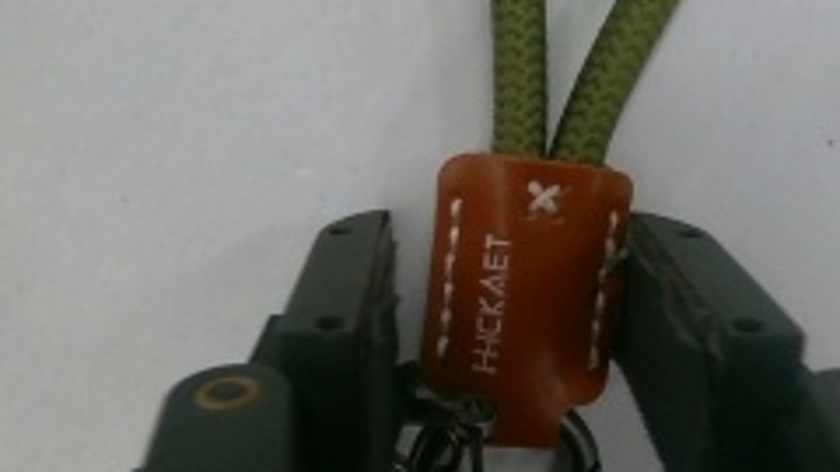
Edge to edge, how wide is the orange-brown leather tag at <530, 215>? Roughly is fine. 23 mm
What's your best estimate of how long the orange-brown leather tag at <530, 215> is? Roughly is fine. 35 mm
